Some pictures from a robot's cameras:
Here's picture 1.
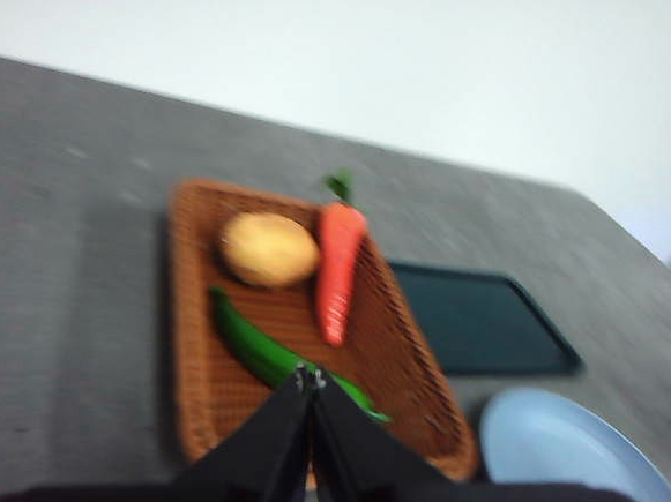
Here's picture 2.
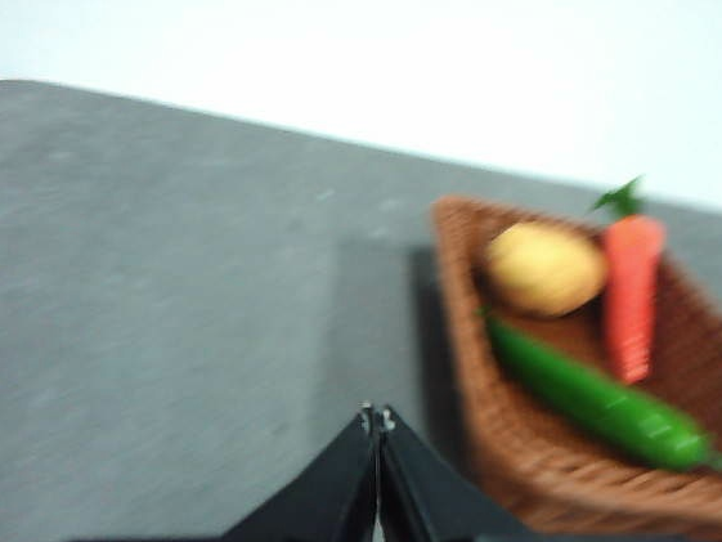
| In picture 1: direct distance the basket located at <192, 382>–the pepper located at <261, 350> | 3.3 inches. |
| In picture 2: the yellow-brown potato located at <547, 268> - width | 3.5 inches. |
